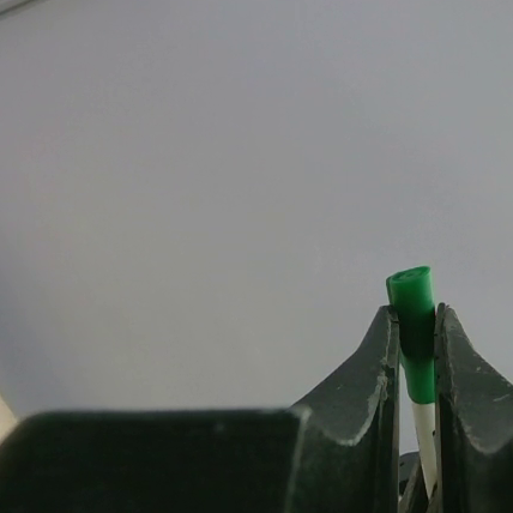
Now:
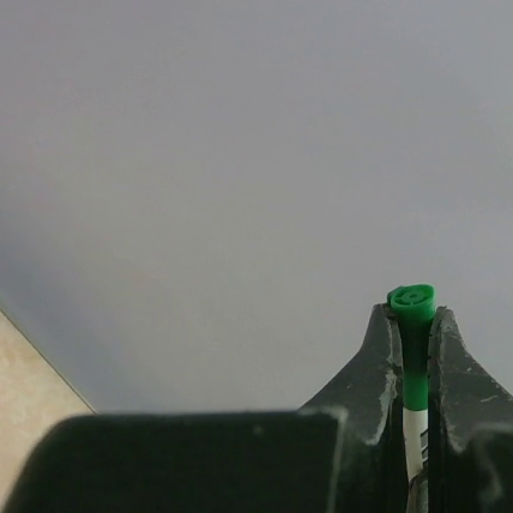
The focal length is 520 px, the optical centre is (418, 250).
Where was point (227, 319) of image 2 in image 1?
[198, 370]
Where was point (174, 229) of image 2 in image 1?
[157, 276]
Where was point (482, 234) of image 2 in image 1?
[456, 305]
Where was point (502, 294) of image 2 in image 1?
hidden
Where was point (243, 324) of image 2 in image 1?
[214, 377]
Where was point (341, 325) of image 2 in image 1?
[312, 385]
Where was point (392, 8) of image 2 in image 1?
[390, 93]
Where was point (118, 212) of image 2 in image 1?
[103, 255]
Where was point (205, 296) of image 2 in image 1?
[179, 345]
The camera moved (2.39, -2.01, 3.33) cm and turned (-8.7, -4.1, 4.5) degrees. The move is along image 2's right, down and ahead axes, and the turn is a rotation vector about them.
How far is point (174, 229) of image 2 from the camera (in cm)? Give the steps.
In image 1: (157, 276)
Lens distortion: small
Corrected for the turn = (157, 276) rotated by (8.7, 4.1, -4.5) degrees = (201, 216)
Parallax in x = 201 − 174 = 27 px
Pixels from centre = 201 − 418 = -217 px
Depth = (focal length × move right − pixels from centre × move ahead) ÷ parallax = (520 × 2.39 − (-217) × 3.33) ÷ 27 = (1242.8 − (-722.61)) ÷ 27 = 1965.41 ÷ 27 = 72.8 cm
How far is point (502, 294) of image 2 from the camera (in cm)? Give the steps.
In image 1: hidden, so can't triangulate
Estimated depth ≈ 79.4 cm
